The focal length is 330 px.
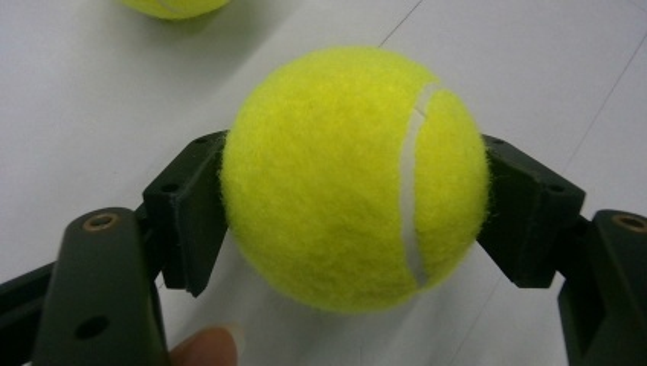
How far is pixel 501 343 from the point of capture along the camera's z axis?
0.115m

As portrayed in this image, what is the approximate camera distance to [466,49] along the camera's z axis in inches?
5.75

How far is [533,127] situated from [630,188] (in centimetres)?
4.7

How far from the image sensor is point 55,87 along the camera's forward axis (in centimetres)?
12.0

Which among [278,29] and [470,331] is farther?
[278,29]

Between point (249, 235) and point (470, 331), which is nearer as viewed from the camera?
point (249, 235)

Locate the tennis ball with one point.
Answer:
(354, 179)

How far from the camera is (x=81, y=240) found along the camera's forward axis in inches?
2.63

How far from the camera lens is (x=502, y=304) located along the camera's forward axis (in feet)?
0.391

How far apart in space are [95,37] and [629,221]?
176mm

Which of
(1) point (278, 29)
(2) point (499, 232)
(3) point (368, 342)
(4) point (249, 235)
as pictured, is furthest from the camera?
(1) point (278, 29)

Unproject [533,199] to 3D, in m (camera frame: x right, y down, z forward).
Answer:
(0.049, 0.004, 0.078)

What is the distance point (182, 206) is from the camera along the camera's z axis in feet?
0.239

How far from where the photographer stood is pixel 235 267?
0.112m

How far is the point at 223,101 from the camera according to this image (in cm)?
12.6

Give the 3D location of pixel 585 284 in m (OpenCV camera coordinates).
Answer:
(0.056, 0.022, 0.070)

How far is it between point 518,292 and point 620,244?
65 mm

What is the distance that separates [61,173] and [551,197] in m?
0.146
